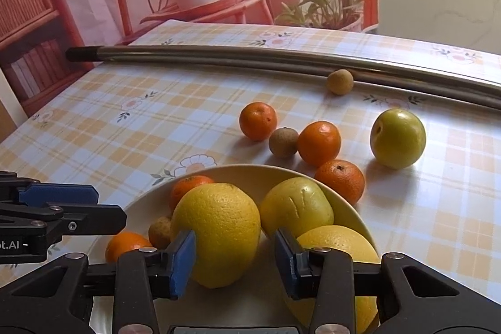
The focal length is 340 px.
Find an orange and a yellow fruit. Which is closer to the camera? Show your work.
Orange: at (321, 140), depth ≈ 25.9 cm
Yellow fruit: at (223, 218), depth ≈ 17.6 cm
Depths: 17.6 < 25.9
Closer to the camera: yellow fruit
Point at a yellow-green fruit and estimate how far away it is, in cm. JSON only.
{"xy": [398, 136], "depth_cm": 23.0}
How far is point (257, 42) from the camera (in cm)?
49.0
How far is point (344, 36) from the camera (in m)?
0.457
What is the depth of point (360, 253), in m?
0.149
